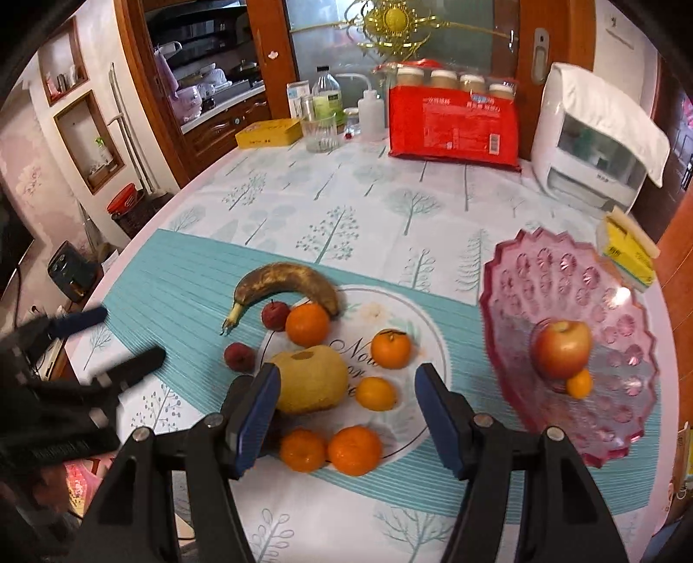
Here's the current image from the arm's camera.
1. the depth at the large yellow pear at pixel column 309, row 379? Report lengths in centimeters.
19.6 cm from the camera.
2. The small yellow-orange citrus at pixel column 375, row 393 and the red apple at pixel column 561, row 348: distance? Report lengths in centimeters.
Approximately 18.1 cm.
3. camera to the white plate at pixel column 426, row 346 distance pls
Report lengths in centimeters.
It's 26.6 cm away.
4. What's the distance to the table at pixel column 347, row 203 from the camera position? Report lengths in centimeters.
It's roughly 41.3 cm from the lens.
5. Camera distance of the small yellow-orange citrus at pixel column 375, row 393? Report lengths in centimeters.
About 22.0 cm from the camera.
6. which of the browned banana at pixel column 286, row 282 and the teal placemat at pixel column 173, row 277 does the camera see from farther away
Looks like the teal placemat.
